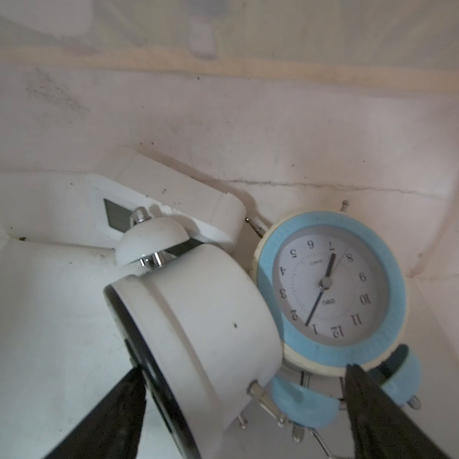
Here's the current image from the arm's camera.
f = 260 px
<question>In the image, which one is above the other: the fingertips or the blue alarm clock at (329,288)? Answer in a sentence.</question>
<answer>In the image, the blue alarm clock at (329,288) is above the fingertips.</answer>
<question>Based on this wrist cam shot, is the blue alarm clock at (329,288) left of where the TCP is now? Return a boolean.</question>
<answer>False</answer>
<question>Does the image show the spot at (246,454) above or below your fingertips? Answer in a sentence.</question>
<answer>In the image, the spot at (246,454) is below the fingertips.</answer>
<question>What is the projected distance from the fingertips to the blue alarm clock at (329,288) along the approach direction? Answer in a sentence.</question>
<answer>In the gripper's forward direction, the gap from the tips to the blue alarm clock at (329,288) measures 5 cm.</answer>
